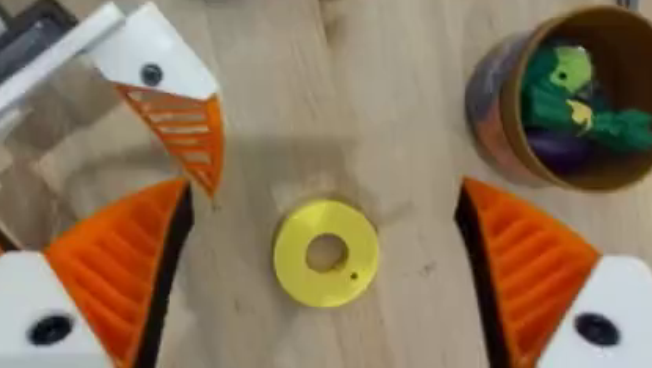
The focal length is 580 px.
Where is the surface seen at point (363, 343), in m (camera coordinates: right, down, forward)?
(0.033, 0.140, 0.506)

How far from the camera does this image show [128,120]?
44.6cm

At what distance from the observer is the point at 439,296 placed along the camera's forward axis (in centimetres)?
51.8

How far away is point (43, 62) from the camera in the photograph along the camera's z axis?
0.25 metres

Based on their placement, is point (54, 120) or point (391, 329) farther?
point (391, 329)

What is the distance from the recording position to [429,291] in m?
0.52

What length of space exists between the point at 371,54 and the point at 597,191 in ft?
0.68

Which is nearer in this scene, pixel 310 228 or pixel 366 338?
pixel 310 228

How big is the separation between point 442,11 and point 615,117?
16.3cm

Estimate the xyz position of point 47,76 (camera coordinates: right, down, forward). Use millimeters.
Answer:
(-125, -49, 254)

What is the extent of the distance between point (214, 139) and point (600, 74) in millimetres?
361

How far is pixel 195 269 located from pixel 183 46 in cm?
23.9

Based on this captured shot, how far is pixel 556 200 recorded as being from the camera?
0.54m

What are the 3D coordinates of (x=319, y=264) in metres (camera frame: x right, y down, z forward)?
(-0.006, 0.069, 0.487)

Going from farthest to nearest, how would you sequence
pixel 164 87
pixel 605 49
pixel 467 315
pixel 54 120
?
pixel 467 315, pixel 605 49, pixel 54 120, pixel 164 87

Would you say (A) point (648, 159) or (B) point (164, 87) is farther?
(A) point (648, 159)

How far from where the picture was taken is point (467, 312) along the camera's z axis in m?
0.53

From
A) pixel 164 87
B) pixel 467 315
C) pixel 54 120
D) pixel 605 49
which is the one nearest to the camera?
pixel 164 87

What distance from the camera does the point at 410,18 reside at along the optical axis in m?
0.49

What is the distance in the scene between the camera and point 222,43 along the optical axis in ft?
1.50

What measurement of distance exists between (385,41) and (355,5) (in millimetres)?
39

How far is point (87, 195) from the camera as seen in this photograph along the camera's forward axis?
445 millimetres

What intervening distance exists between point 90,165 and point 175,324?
0.14 m
